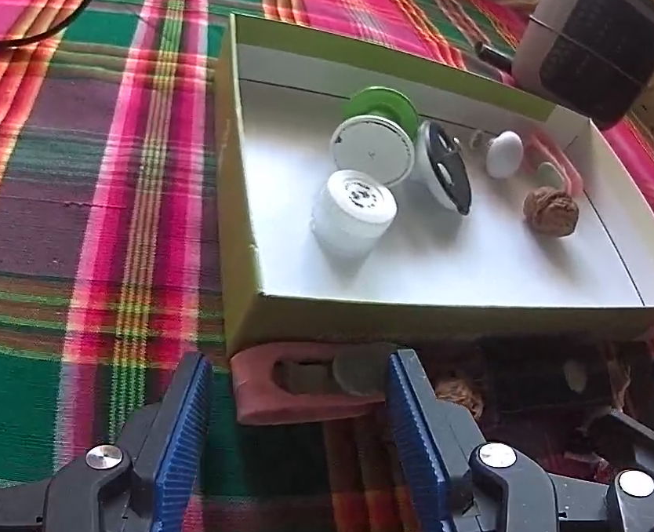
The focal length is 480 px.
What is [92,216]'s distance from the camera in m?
0.15

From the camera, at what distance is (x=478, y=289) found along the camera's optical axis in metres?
0.19

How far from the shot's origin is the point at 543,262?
21.8cm

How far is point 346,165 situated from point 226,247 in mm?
69

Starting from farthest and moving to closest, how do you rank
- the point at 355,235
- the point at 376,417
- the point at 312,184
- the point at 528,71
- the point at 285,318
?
the point at 528,71
the point at 312,184
the point at 355,235
the point at 376,417
the point at 285,318

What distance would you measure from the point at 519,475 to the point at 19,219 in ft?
0.51

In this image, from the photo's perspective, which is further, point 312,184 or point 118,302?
point 312,184

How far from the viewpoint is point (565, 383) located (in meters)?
0.15

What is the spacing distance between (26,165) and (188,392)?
10.9 centimetres

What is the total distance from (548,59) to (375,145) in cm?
22.1

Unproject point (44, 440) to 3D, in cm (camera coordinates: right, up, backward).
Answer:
(-7.2, -4.6, -10.3)

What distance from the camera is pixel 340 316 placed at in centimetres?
12.1

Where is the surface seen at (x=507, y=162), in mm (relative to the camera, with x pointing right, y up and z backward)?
(93, 52, -232)

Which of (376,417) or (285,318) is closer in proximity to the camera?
(285,318)

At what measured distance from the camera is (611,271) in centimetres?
24.0

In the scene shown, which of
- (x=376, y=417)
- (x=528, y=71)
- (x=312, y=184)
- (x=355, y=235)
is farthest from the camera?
(x=528, y=71)

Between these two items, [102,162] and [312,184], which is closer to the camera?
[102,162]

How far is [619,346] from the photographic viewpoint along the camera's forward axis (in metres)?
0.21

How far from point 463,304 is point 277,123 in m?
0.12

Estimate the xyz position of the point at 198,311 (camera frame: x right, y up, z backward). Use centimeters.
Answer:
(-3.8, -1.4, -14.2)

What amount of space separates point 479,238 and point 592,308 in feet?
0.22

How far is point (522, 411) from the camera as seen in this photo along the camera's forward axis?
0.452 feet

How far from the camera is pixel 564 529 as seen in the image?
0.07 m
